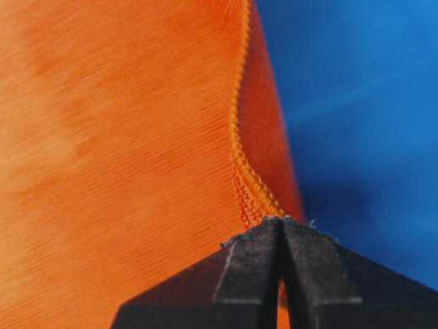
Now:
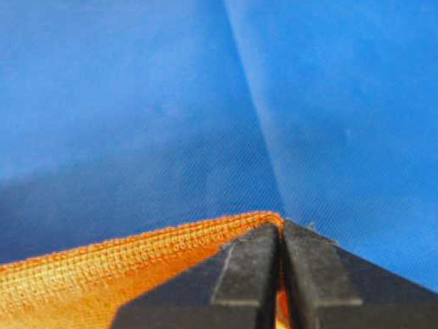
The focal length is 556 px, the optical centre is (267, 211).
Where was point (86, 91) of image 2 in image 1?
out of view
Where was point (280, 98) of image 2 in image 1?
out of view
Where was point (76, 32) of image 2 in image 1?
out of view
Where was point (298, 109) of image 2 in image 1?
out of view
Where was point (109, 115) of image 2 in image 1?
out of view
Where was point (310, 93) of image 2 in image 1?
out of view
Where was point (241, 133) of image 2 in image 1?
out of view
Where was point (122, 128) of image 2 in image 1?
out of view
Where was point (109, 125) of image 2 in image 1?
out of view
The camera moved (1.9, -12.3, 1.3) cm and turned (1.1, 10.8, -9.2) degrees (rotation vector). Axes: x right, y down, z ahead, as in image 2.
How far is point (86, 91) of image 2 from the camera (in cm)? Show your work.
Match in image 1: out of view, so can't triangulate
Depth by eye ≈ 25.4 cm
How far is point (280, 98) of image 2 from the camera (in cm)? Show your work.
Match in image 1: out of view, so can't triangulate
Depth by eye ≈ 26.5 cm
